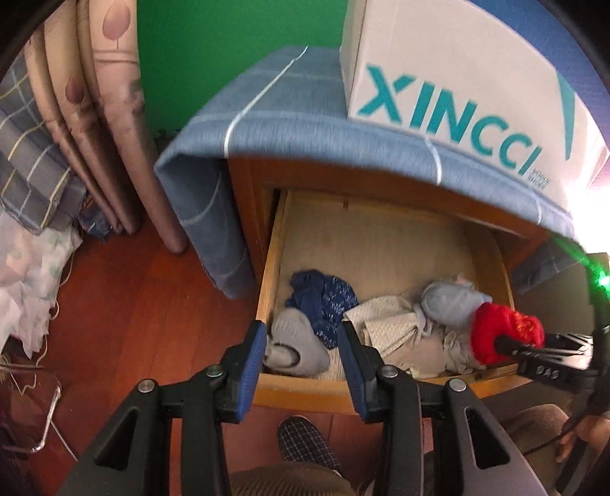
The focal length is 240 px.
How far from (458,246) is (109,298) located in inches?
36.49

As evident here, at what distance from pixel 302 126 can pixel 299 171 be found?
83 millimetres

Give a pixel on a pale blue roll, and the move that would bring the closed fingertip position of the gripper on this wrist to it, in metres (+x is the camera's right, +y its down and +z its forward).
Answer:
[450,305], offset (0.183, 0.019, 0.111)

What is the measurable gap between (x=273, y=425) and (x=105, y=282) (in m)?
0.671

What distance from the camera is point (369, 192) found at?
0.215m

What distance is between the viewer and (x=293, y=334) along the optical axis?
22.0cm

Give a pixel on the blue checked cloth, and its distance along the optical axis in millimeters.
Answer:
(275,115), 127 millimeters

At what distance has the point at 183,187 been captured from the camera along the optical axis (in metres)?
0.159

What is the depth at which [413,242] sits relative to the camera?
0.368 meters

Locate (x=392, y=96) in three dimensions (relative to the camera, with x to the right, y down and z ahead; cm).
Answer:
(6.0, -10.7, 11.5)

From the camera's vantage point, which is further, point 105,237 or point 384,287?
point 105,237

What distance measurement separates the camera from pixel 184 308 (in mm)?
558

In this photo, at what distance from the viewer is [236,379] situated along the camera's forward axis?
0.241 feet

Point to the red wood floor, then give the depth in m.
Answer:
(134, 305), 0.547 m

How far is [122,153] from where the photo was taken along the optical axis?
0.319 meters

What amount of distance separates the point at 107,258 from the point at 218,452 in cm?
87.2

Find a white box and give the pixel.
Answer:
[458,76]

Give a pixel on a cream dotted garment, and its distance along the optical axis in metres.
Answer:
[385, 324], 0.245 metres

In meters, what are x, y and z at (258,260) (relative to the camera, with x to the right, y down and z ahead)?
(-0.065, -0.002, 0.354)

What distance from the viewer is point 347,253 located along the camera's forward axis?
0.350 metres

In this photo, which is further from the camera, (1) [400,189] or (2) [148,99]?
(2) [148,99]
